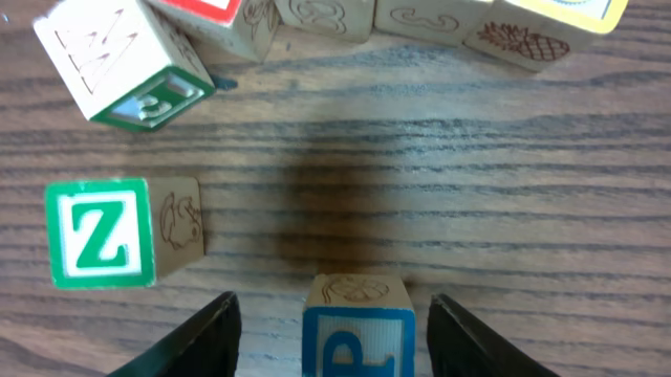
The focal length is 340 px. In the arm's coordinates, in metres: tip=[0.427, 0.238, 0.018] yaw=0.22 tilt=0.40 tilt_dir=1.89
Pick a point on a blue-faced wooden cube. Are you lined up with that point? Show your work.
Blue-faced wooden cube: pixel (360, 313)
Where the gripper would land: (331, 311)
Error right in the picture ~ 0.008 m
Error up in the picture ~ 0.002 m
Picture right, in the arm's axes = (cos(yaw), sin(yaw)) = (cos(0.22), sin(0.22)) = (0.976, 0.218)
Picture up, in the arm's axes = (-sin(yaw), cos(yaw)) = (-0.218, 0.976)
Move = error right * picture right + error up * picture up = 0.008 * (0.976, 0.218) + 0.002 * (-0.218, 0.976) = (0.007, 0.004) m
Goal = tip + move = (0.427, 0.238) + (0.007, 0.004) = (0.434, 0.242) m
Distance to move = sqrt(0.007**2 + 0.004**2) = 0.008 m
Lined up (within 0.02 m)? 0.008 < 0.02, so yes
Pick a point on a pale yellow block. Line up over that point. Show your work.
Pale yellow block: pixel (529, 31)
Where the gripper would land: (331, 311)
Error right in the picture ~ 0.053 m
Error up in the picture ~ 0.077 m
Picture right, in the arm's axes = (cos(yaw), sin(yaw)) = (cos(0.22), sin(0.22)) = (0.976, 0.218)
Picture up, in the arm's axes = (-sin(yaw), cos(yaw)) = (-0.218, 0.976)
Move = error right * picture right + error up * picture up = 0.053 * (0.976, 0.218) + 0.077 * (-0.218, 0.976) = (0.035, 0.087) m
Goal = tip + move = (0.427, 0.238) + (0.035, 0.087) = (0.462, 0.325) m
Distance to move = sqrt(0.035**2 + 0.087**2) = 0.094 m
Lined up before the move (within 0.02 m)? 0.094 >= 0.02, so no
